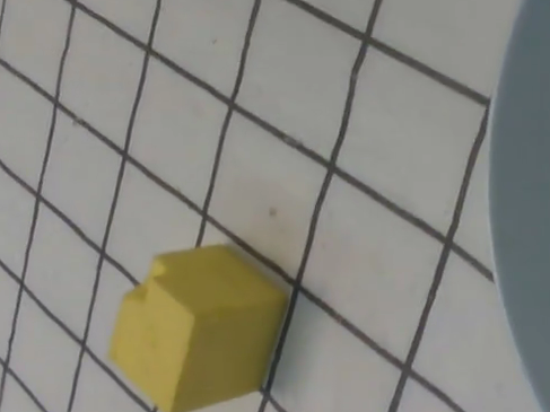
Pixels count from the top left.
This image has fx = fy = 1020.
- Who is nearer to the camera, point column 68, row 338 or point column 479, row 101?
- point column 479, row 101
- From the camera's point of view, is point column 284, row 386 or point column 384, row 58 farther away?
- point column 284, row 386
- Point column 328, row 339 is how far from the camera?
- about 0.311 metres
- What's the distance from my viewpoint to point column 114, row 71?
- about 0.386 metres
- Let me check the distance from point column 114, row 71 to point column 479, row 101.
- about 0.169 metres
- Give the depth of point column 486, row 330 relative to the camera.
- about 0.265 metres
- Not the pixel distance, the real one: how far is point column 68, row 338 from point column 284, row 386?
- about 0.128 metres
